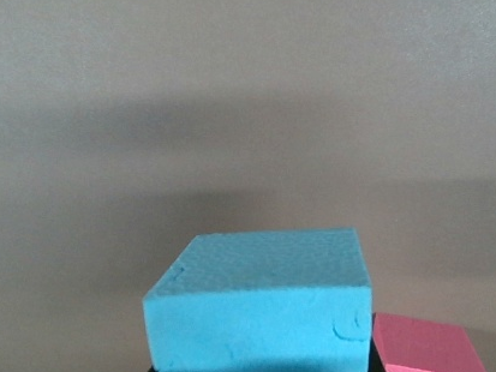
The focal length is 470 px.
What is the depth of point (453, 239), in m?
0.300
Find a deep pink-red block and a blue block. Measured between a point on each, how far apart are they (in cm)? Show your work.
Deep pink-red block: at (436, 353), depth ≈ 28.0 cm
Blue block: at (257, 317), depth ≈ 11.3 cm
Offset across the image ≈ 11.7 cm
Depth offset = 28.0 − 11.3 = 16.7 cm
Distance = √(offset across the image² + depth offset²) = √(11.7² + 16.7²) = 20.4 cm
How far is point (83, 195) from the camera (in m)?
0.309
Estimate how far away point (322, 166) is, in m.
0.295
